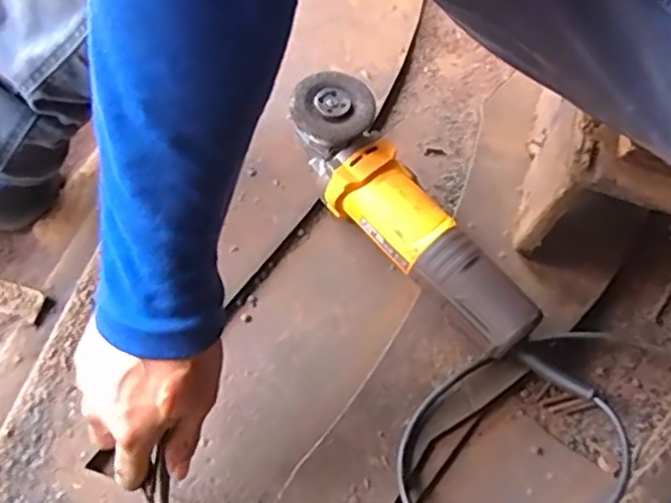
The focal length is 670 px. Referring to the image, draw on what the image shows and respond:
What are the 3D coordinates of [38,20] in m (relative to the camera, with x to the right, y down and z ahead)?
(-0.203, -0.158, 0.451)

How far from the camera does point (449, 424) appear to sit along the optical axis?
0.538 meters

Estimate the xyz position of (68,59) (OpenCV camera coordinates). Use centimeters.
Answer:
(-18.4, -13.2, 45.7)

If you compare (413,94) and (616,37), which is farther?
(413,94)

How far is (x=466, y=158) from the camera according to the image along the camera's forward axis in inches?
26.37

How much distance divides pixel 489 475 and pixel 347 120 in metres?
0.309

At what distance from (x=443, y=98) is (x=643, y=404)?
1.158 ft

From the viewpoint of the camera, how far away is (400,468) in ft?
1.684

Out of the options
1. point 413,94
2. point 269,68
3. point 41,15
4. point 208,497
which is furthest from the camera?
point 413,94

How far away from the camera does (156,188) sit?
0.341m

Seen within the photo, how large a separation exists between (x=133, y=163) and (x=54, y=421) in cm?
25.4

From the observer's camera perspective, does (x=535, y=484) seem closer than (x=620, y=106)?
No

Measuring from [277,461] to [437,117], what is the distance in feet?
1.247

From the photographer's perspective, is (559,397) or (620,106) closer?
(620,106)

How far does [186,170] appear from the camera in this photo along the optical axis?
33.9 cm

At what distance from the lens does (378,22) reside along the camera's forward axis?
73.1 centimetres

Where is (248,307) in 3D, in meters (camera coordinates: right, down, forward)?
(-0.074, 0.048, 0.570)

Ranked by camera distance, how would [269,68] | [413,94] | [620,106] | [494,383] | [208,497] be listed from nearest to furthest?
[269,68]
[620,106]
[208,497]
[494,383]
[413,94]

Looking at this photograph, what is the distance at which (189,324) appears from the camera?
384 millimetres

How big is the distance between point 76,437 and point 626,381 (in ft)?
1.512

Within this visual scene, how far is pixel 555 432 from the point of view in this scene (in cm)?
56.6

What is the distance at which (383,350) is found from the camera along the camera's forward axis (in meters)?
0.562

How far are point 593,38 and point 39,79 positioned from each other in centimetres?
36.5
